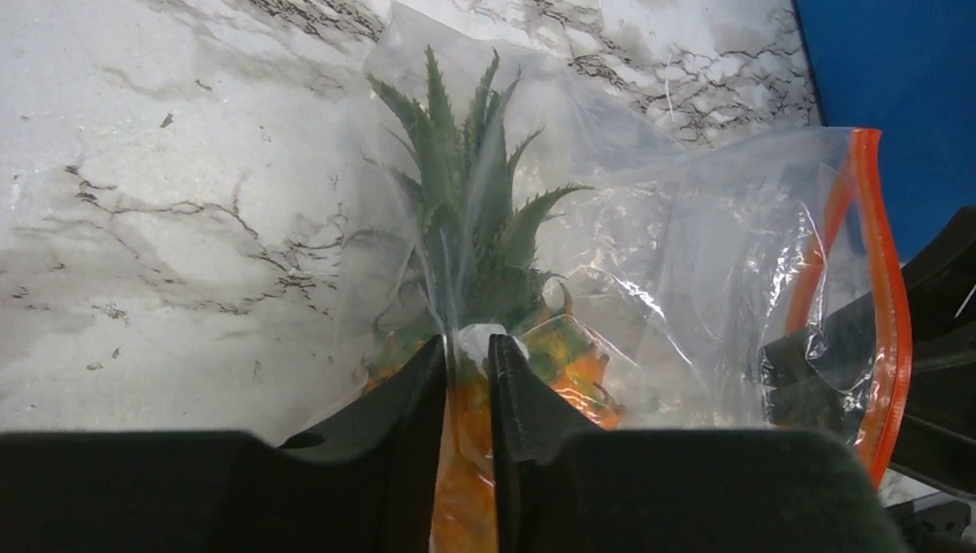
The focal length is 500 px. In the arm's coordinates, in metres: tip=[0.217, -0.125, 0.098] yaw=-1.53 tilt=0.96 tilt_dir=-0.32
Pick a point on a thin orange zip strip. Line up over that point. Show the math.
Thin orange zip strip: pixel (883, 403)
Spot straight below the gripper: (387, 322)
Gap right in the picture ≈ 0.164 m
Gap up in the picture ≈ -0.030 m
Picture right, in the arm's axes = (cos(yaw), sin(yaw)) = (cos(-1.53), sin(-1.53)) = (0.041, -0.999)
Picture up, in the arm's axes = (-sin(yaw), cos(yaw)) = (0.999, 0.041)
Move = gap right × picture right + gap up × picture up = 0.164 × (0.041, -0.999) + (-0.030) × (0.999, 0.041) = (-0.023, -0.165) m
New position = tip + move = (0.217, -0.125) + (-0.023, -0.165) = (0.194, -0.290) m
Length of the move = √((-0.023)² + (-0.165)²) = 0.167 m
Lined up to begin with (within 0.02 m)? 0.167 ≥ 0.02, so no
